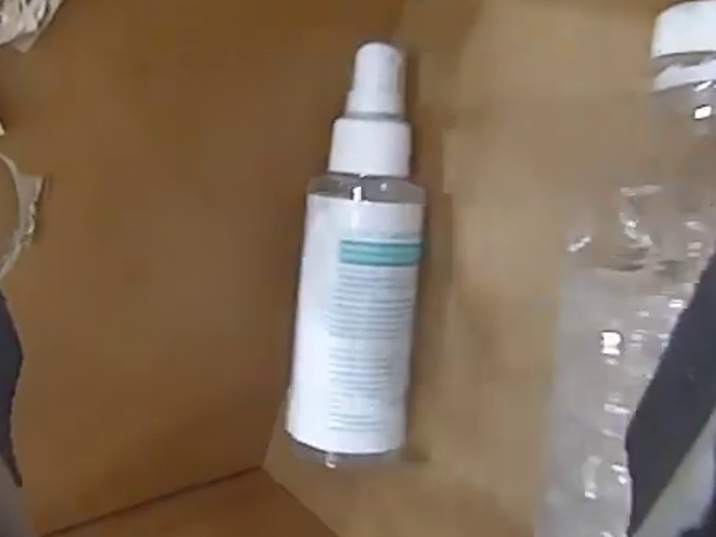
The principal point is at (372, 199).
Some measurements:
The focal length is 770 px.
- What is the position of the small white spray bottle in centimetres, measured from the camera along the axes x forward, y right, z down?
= (24.3, 0.0, 1.3)
